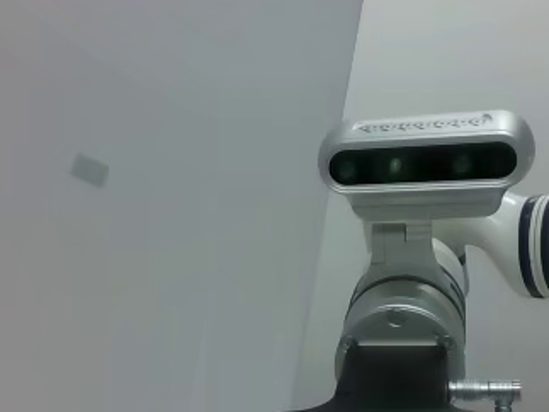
Tell me by how much the spot at (546, 358) is farther from the camera than the spot at (269, 82). Report lengths in mm. Tell me briefly.
Answer:
By about 1940 mm.
Tell me by how much the spot at (514, 55) is farther from the camera than the spot at (17, 181). Report lengths in mm. Tell me briefly.
Answer:
By about 1735 mm.
What's the camera's distance to the spot at (254, 274) (mm)? Tell me briefly.
Answer:
Close to 875 mm.
What's the distance to the spot at (333, 11) from the camera position (mm)? Tell me briefly.
Answer:
I'd say 872 mm.
